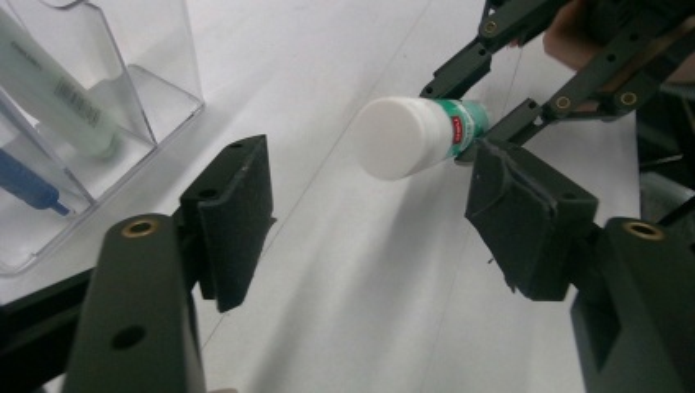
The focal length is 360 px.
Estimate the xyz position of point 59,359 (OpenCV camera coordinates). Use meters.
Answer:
(-0.053, 0.030, 0.065)

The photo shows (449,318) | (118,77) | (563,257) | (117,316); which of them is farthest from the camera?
(449,318)

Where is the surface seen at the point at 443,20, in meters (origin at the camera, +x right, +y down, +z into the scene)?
(0.085, -0.156, 0.313)

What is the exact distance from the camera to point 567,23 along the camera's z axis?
0.605 feet

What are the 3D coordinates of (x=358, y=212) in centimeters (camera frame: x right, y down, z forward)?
(0.6, 0.8, 19.5)

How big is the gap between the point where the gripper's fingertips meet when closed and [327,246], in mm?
81

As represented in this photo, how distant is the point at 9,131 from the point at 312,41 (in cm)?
19.2

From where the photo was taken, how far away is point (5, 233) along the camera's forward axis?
15.3 centimetres

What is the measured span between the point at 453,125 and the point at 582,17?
11.6cm

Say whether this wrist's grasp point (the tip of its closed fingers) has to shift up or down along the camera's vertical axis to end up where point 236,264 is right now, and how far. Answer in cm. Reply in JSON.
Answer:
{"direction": "down", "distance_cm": 2.1}

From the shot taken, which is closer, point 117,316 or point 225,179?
point 117,316

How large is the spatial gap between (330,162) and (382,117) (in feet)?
0.30

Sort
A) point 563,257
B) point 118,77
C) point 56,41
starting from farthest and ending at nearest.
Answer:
point 118,77, point 56,41, point 563,257

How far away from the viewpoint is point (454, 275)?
0.19 m

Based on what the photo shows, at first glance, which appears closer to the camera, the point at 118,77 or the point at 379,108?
the point at 379,108

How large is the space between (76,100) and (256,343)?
0.12 m

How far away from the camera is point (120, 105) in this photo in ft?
0.51

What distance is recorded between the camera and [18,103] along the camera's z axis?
0.376ft

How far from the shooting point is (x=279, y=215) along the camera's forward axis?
18.5cm

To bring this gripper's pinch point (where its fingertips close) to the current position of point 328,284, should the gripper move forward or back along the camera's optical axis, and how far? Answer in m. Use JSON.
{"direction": "forward", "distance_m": 0.064}

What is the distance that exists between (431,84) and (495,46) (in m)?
0.03

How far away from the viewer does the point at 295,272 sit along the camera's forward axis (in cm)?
17.1

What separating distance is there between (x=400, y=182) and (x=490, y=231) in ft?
0.38

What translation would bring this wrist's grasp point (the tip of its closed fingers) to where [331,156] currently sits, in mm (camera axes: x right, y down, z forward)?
(-14, -19, 103)

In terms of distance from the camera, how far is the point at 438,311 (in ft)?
0.57

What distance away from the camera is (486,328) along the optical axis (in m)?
0.17
